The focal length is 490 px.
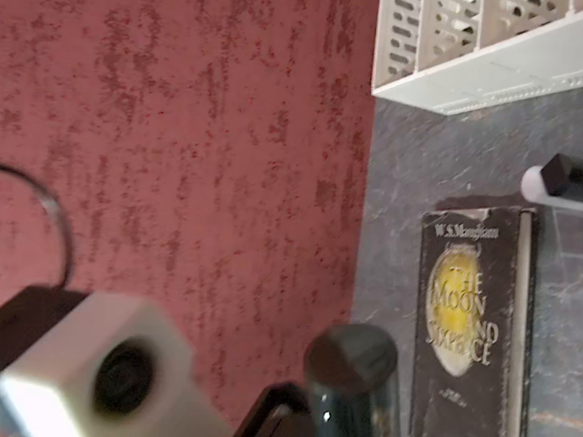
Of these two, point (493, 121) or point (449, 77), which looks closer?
point (449, 77)

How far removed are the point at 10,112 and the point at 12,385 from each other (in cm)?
54.5

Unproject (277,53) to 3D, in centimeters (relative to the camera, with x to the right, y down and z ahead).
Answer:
(-0.9, -20.2, 68.4)

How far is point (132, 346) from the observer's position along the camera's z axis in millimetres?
142

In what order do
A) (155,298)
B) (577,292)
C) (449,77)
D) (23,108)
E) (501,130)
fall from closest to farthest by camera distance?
(577,292)
(449,77)
(501,130)
(23,108)
(155,298)

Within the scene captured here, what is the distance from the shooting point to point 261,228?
0.700m

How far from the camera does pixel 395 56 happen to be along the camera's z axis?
461 millimetres

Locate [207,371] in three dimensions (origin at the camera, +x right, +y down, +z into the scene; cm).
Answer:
(-10.0, 19.1, 69.7)

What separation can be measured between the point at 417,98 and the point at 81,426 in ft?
1.243

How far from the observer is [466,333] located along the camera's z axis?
1.299 ft

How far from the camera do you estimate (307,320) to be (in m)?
0.732

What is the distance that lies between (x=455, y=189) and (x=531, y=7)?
18.4 centimetres

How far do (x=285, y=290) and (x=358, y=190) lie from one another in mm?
171

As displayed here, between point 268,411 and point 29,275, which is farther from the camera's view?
point 29,275

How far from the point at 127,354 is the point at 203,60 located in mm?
563

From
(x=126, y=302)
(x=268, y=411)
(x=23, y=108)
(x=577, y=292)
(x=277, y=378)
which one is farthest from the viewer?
(x=277, y=378)

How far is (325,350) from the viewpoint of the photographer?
10.9 centimetres

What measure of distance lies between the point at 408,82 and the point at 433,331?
0.217 m

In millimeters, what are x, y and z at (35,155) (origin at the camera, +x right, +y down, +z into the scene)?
(-256, -60, 624)

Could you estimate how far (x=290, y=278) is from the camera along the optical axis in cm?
71.9

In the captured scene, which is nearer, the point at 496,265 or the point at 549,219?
the point at 549,219

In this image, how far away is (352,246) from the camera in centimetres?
74.1

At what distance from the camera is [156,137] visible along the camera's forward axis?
65.5 centimetres
